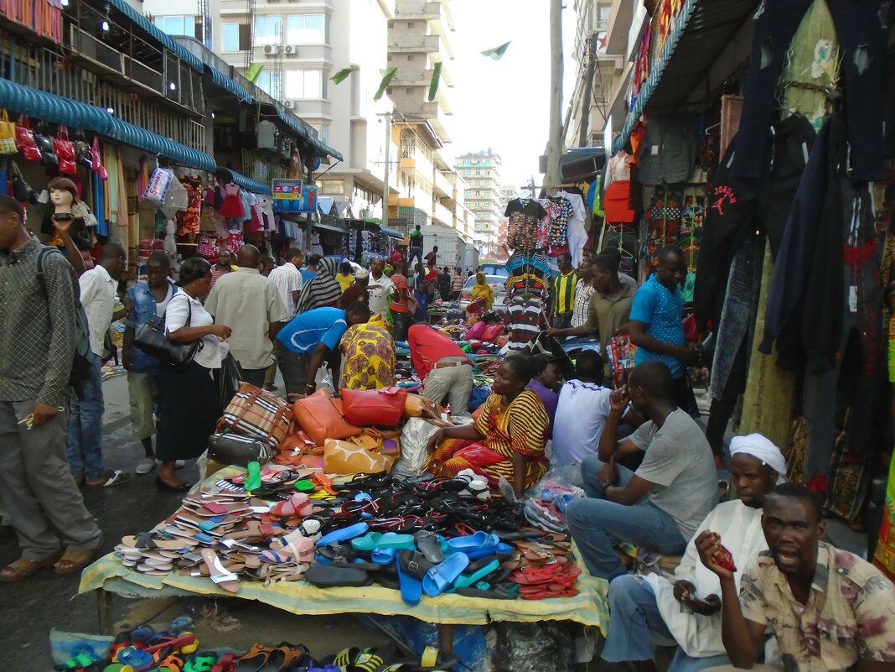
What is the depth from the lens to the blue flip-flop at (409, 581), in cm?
310.5
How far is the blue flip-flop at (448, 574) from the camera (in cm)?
316.6
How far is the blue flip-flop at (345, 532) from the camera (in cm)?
357.8
